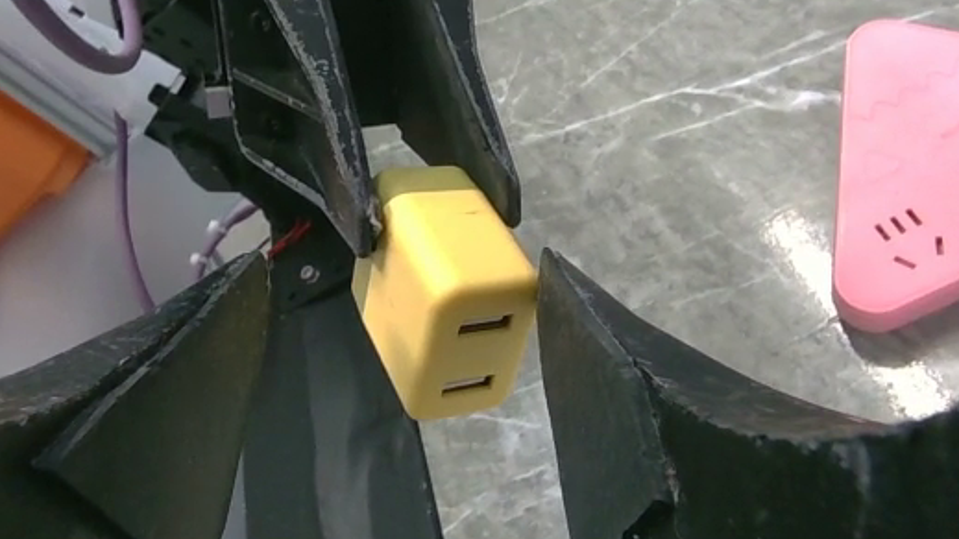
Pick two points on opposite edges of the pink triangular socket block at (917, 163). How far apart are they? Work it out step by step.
Physical size ≈ 12.6 cm
Endpoints: (917, 24), (917, 318)
Apparent size = 318 - 24 = 294 px
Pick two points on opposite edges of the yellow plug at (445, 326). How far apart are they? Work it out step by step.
Physical size ≈ 5.5 cm
Endpoints: (445, 168), (445, 418)
Apparent size = 418 - 168 = 250 px
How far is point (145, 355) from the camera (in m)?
0.092
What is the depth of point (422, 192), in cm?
16.1
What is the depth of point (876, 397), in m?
0.287
